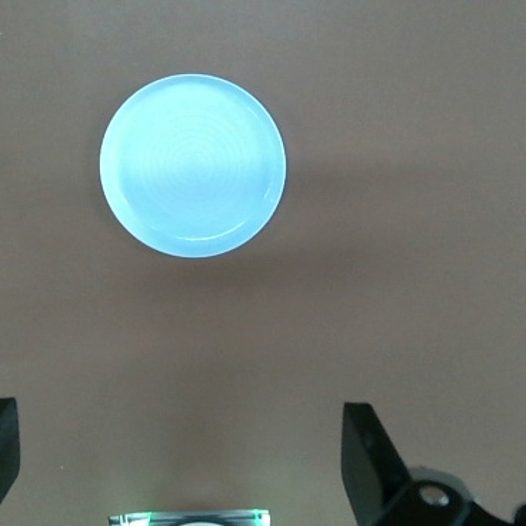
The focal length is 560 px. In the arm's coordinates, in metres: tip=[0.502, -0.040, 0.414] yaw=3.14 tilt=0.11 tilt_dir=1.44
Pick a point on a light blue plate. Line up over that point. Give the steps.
Light blue plate: at (192, 147)
Where the gripper would land: (213, 180)
Error right in the picture ≈ -0.020 m
Error up in the picture ≈ 0.034 m
Picture right, in the arm's axes = (cos(yaw), sin(yaw)) = (cos(3.14), sin(3.14)) = (-1.000, 0.002)
Picture up, in the arm's axes = (-sin(yaw), cos(yaw)) = (-0.002, -1.000)
Move = error right * picture right + error up * picture up = -0.020 * (-1.000, 0.002) + 0.034 * (-0.002, -1.000) = (0.020, -0.034) m
Goal = tip + move = (0.502, -0.040) + (0.020, -0.034) = (0.522, -0.074) m
Distance to move = sqrt(0.020^2 + (-0.034)^2) = 0.039 m
Lined up already (within 0.02 m)? 0.039 >= 0.02, so no
